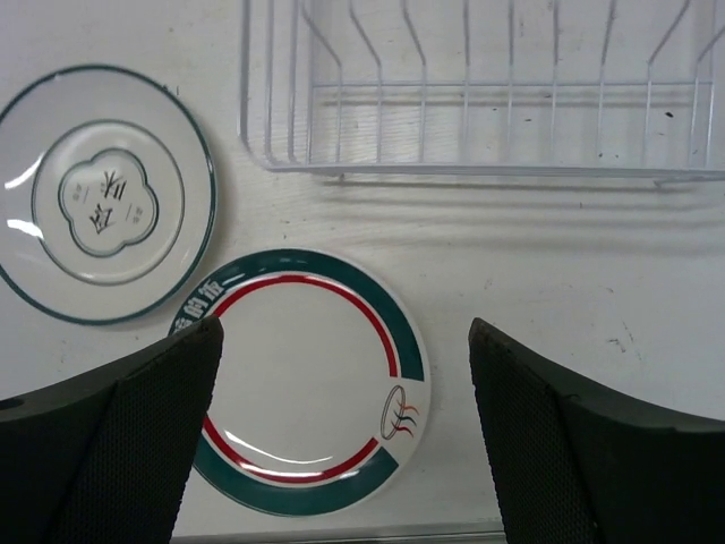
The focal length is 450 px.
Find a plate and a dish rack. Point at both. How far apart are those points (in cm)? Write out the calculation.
Plate: pixel (318, 414), depth ≈ 34.0 cm
Dish rack: pixel (479, 87), depth ≈ 33.0 cm
Offset in the image plane ≈ 27.5 cm
Depth offset = 34.0 − 33.0 = 1.0 cm
Total distance = √(offset in the image plane² + depth offset²) = √(27.5² + 1.0²) = 27.5 cm
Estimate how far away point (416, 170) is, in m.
0.337
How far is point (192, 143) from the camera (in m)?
0.342
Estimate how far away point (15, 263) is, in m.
0.360
